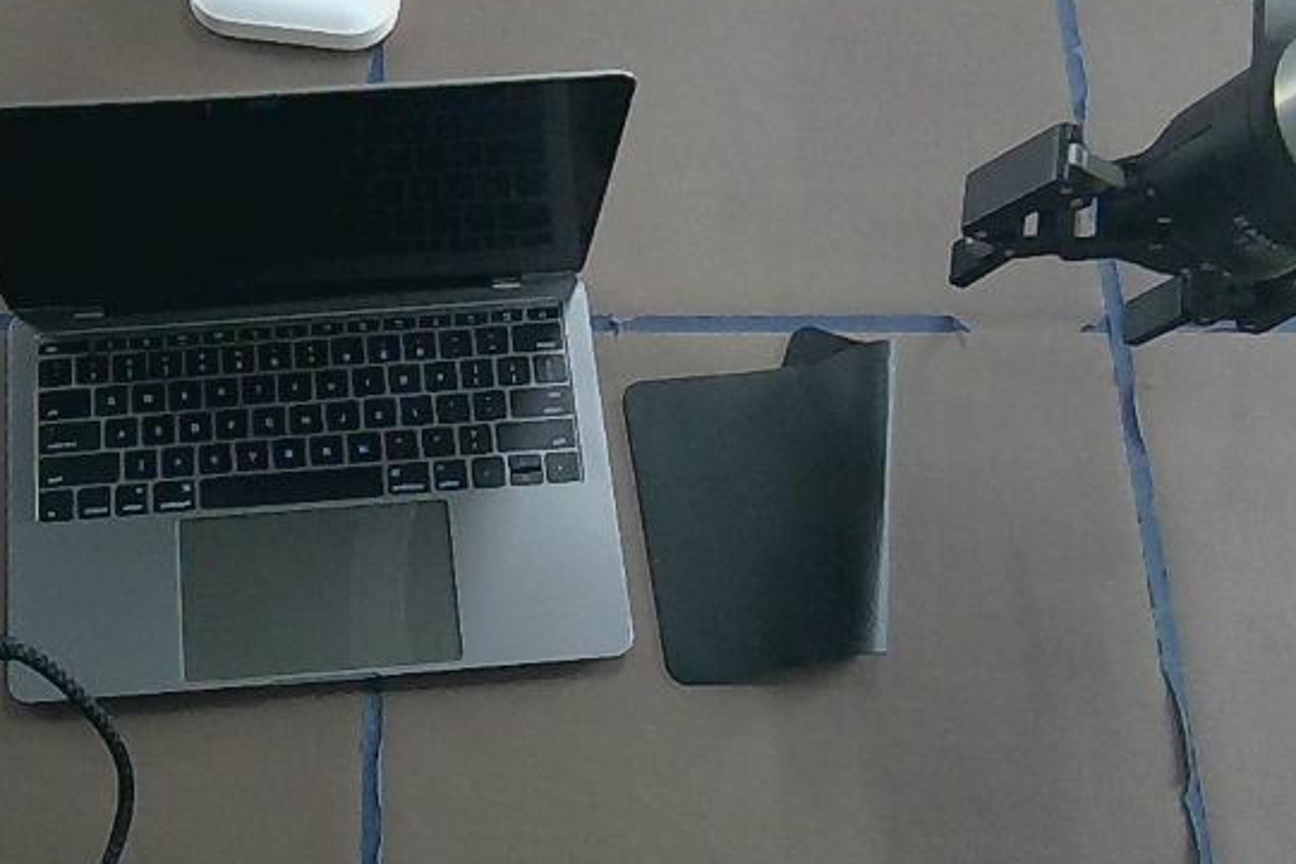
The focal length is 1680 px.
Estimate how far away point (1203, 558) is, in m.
0.855
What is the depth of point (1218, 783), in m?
0.816
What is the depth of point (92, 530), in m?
0.852
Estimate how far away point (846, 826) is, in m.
0.804
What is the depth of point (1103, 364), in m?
0.893
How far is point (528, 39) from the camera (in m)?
0.970
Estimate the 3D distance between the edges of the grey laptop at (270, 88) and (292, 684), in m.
0.339
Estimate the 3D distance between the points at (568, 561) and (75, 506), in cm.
25.2
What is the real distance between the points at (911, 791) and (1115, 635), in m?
0.133
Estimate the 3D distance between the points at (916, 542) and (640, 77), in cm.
31.5
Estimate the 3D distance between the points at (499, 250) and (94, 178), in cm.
22.0
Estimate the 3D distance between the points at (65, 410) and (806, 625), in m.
0.391
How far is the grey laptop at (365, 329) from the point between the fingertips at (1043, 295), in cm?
33.7
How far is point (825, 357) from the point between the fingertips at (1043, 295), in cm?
14.7
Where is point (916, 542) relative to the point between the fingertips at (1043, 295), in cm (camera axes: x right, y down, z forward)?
-2.8, 11.3, 9.8
